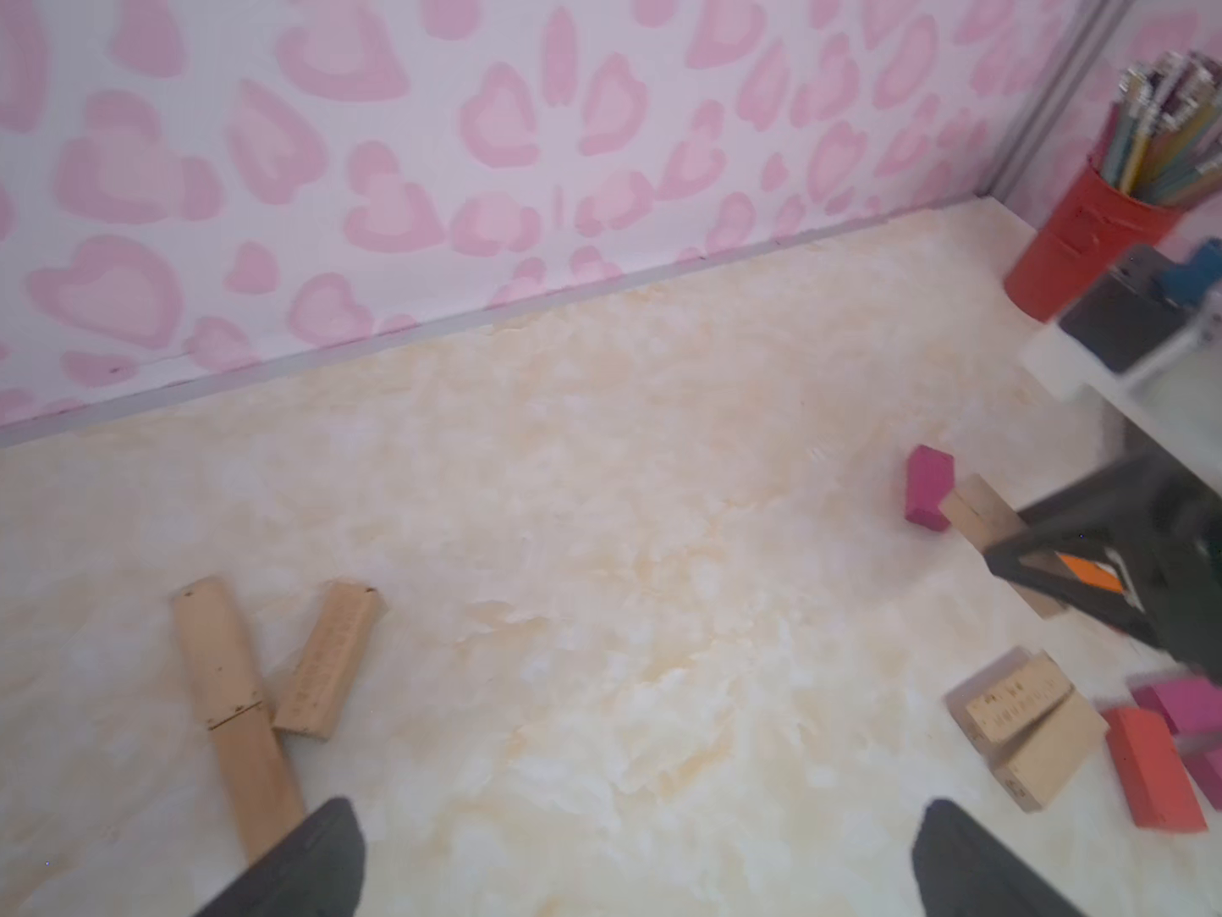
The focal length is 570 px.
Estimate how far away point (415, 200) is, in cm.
40.6
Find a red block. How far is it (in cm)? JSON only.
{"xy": [1159, 795], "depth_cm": 31.2}
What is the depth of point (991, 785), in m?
0.317
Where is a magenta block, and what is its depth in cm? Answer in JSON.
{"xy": [1199, 707], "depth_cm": 34.4}
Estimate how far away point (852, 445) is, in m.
0.442
